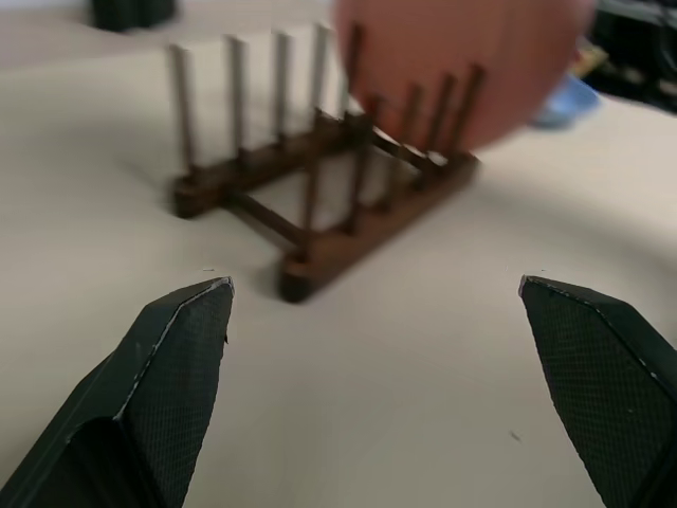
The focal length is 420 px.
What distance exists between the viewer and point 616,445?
68 mm

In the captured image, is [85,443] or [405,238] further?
[405,238]

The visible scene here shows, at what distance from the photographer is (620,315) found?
0.07 metres

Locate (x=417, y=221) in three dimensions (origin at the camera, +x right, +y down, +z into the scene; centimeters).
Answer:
(5.4, -2.3, 29.1)

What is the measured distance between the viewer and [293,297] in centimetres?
21.9

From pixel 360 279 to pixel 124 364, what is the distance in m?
0.18

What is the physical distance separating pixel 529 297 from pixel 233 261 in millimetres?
172

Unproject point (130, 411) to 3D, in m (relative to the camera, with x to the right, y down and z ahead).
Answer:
(-0.029, 0.022, 0.058)

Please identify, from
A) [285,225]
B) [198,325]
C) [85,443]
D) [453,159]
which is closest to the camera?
[85,443]

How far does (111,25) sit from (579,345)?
2.010ft

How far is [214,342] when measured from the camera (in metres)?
0.09

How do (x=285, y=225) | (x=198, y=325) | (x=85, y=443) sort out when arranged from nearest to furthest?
(x=85, y=443)
(x=198, y=325)
(x=285, y=225)

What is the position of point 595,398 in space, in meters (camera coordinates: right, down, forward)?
(0.046, 0.026, 0.075)

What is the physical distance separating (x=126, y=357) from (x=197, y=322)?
17 mm

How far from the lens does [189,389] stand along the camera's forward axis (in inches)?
2.97

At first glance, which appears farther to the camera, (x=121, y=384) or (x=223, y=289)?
(x=223, y=289)

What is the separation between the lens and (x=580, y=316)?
8.0 cm

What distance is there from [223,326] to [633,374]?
0.08 meters

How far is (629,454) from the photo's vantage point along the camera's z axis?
6.5cm

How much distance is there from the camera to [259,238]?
10.07 inches

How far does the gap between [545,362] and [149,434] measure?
0.269 feet

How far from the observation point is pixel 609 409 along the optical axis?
0.231ft

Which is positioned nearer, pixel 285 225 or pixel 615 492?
pixel 615 492
